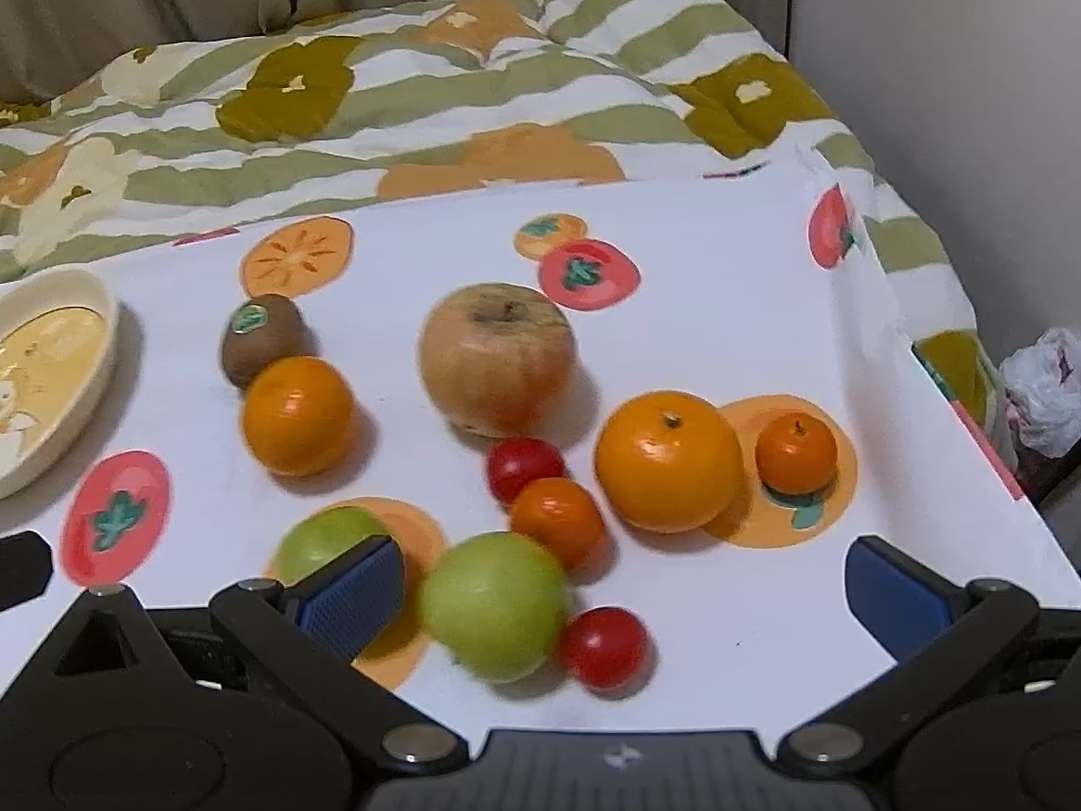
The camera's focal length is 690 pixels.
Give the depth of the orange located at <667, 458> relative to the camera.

Approximately 27.1 centimeters.

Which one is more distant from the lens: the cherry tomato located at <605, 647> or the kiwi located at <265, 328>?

The kiwi.

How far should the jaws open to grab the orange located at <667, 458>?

Approximately 5.9 centimeters.

